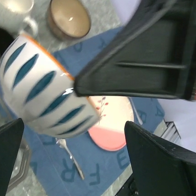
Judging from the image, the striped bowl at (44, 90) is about 0.094 m long.
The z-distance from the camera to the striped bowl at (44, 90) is 0.128 m.
